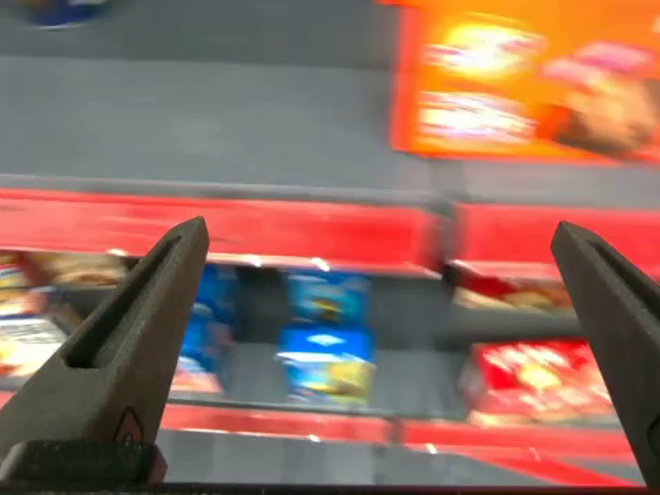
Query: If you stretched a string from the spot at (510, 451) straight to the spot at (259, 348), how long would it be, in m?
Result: approx 0.362 m
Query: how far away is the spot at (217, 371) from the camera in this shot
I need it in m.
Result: 0.571 m from the camera.
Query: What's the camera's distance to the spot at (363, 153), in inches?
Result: It's roughly 12.0 in from the lens.
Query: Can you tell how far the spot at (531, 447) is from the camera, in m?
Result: The depth is 0.571 m.
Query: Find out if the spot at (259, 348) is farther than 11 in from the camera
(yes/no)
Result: yes
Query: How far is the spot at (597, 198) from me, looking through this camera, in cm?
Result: It's about 27.0 cm away.
